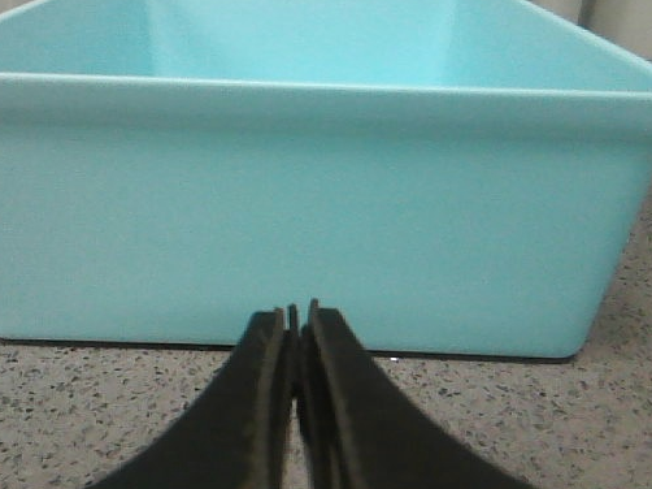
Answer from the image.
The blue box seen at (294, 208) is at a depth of 20 cm.
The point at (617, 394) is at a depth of 23 cm.
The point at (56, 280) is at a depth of 21 cm.
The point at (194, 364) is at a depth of 23 cm.
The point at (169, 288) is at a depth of 22 cm.
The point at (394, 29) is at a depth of 47 cm.
